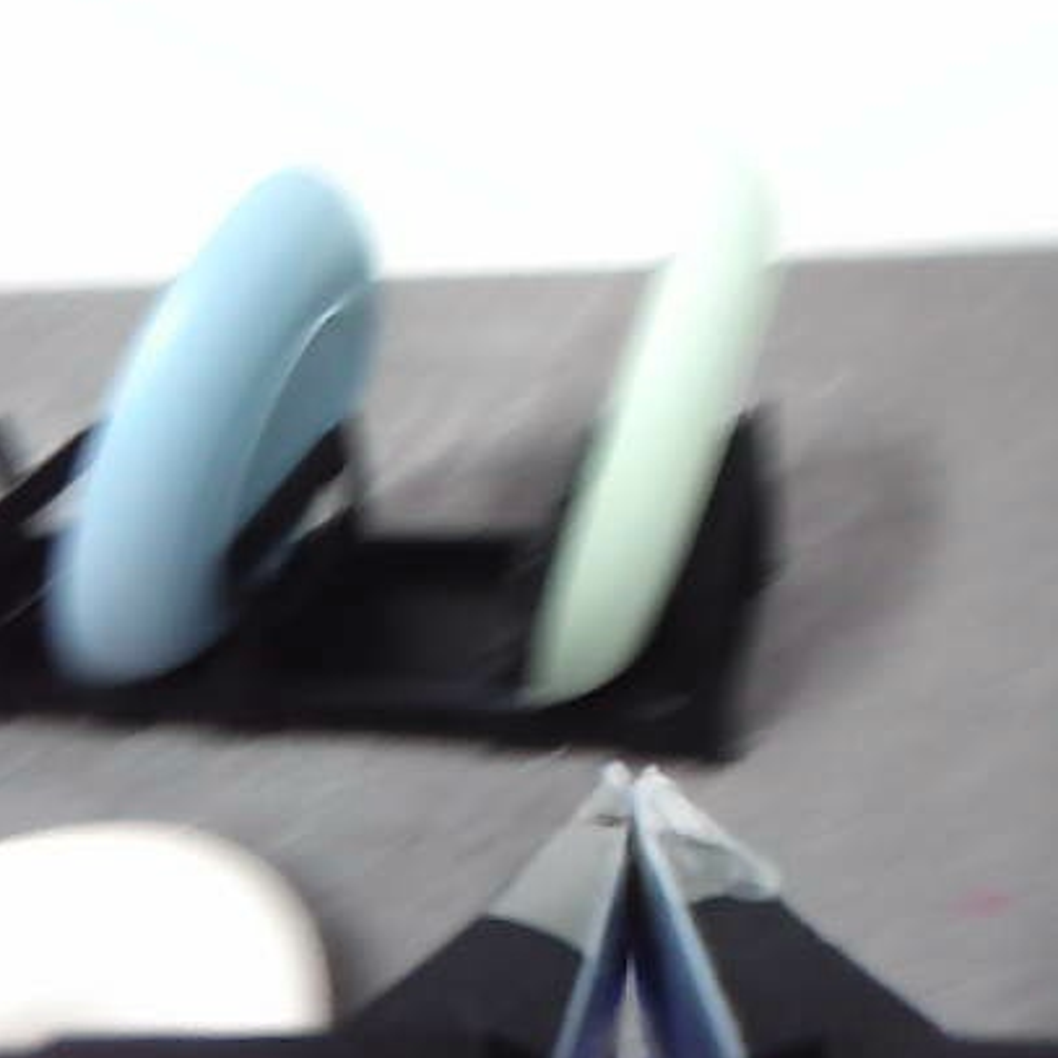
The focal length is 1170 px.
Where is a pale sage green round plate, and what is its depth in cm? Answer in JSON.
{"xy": [653, 440], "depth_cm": 31.2}
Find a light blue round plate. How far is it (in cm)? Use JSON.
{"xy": [201, 430], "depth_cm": 35.4}
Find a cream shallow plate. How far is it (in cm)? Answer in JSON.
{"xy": [71, 931], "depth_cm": 36.0}
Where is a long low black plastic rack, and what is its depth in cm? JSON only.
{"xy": [409, 632], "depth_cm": 48.3}
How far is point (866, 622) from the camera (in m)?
0.456
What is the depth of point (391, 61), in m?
0.782
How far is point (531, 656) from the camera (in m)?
0.412
